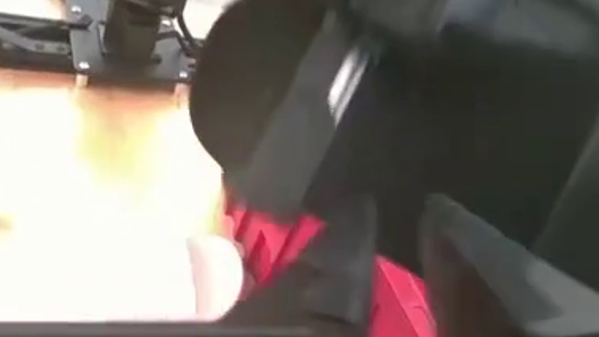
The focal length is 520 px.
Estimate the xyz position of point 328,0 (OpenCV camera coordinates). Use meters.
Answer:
(0.008, -0.046, 0.139)

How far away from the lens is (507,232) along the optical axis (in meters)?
0.143

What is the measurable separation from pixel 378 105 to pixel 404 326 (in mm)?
168

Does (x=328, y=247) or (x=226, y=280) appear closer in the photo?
(x=328, y=247)

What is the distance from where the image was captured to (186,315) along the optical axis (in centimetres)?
40.3

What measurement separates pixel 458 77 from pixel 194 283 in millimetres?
334

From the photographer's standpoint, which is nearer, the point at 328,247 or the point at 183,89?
the point at 328,247

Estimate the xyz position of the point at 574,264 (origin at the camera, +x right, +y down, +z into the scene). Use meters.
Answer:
(0.078, 0.027, 0.142)

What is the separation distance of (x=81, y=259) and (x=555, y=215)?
387 millimetres

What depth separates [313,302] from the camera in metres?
0.063

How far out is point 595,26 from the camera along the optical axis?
0.439ft

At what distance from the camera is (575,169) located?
0.135 m

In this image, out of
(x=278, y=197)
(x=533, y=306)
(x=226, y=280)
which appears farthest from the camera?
(x=226, y=280)

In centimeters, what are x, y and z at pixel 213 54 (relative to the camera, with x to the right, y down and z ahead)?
(-2.7, -3.7, 16.7)

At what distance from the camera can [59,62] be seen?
22.39 inches

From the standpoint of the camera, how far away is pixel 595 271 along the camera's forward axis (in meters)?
0.141

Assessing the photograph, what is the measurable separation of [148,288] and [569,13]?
0.342m

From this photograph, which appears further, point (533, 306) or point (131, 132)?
point (131, 132)

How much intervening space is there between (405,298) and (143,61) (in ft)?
1.505

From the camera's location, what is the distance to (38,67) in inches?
22.21

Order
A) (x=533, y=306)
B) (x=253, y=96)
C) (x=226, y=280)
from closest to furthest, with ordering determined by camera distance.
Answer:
(x=533, y=306) < (x=253, y=96) < (x=226, y=280)

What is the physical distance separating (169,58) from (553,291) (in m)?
0.624

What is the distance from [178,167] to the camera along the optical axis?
1.807 feet
